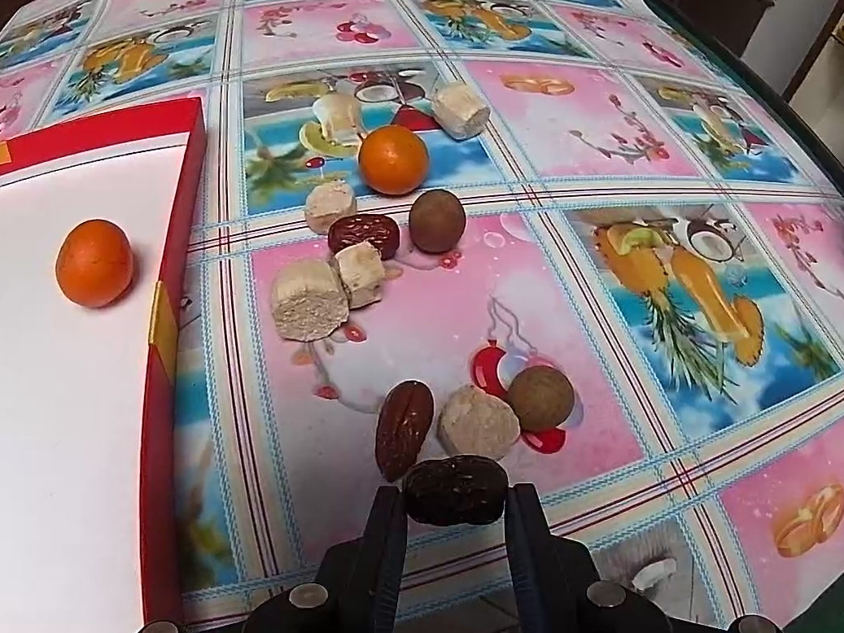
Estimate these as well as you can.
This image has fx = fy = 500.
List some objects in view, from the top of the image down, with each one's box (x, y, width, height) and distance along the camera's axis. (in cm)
1. beige dried root piece: [431, 82, 60, 58]; 22.9 cm
2. orange fruit: [357, 124, 72, 72]; 19.8 cm
3. brown round nut: [409, 189, 57, 65]; 18.9 cm
4. brown round nut: [327, 213, 73, 47]; 18.5 cm
5. orange fruit: [55, 220, 79, 88]; 14.2 cm
6. beige dried root piece: [271, 259, 77, 83]; 15.9 cm
7. brown round nut: [506, 366, 69, 66]; 16.0 cm
8. brown round nut: [375, 381, 60, 101]; 15.1 cm

